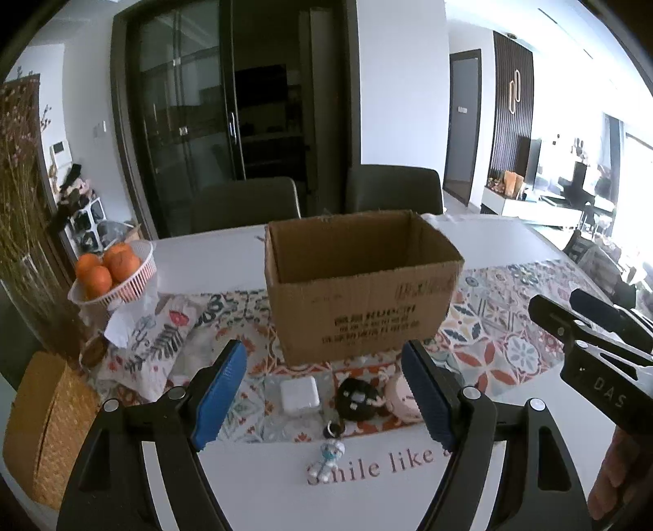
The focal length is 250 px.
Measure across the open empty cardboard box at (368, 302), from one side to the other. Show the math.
Actual size ≈ 20.7 cm
Edges: (358, 212), (374, 353)
Apparent size = √((374 − 358)² + (353 − 212)²) = 142 px
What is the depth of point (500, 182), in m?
2.11
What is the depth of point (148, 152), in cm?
123.5
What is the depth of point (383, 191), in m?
0.86
